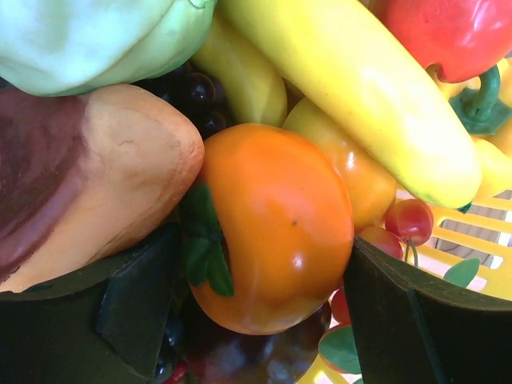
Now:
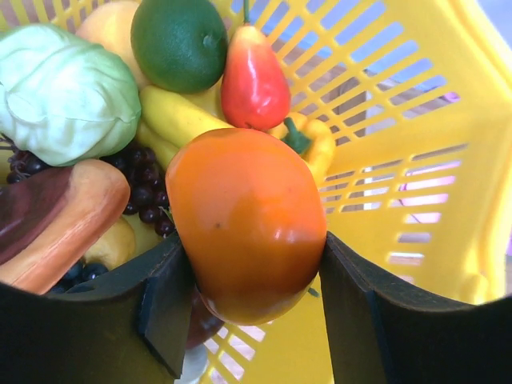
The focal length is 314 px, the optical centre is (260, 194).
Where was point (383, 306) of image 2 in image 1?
on the gripper
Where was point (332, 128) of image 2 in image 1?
out of view
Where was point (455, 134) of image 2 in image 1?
out of view
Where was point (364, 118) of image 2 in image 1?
out of view
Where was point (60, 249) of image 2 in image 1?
hidden
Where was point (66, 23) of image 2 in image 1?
out of view
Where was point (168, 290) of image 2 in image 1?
on the gripper
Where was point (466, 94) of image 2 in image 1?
out of view
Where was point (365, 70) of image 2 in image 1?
out of view
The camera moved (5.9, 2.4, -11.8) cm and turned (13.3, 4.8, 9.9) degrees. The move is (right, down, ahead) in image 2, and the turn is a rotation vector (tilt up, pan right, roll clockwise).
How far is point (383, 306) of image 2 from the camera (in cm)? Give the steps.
In image 1: it moves with the camera, so can't triangulate
Depth ≈ 6.7 cm
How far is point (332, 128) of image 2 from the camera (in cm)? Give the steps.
In image 1: out of view, so can't triangulate
Depth ≈ 30.2 cm
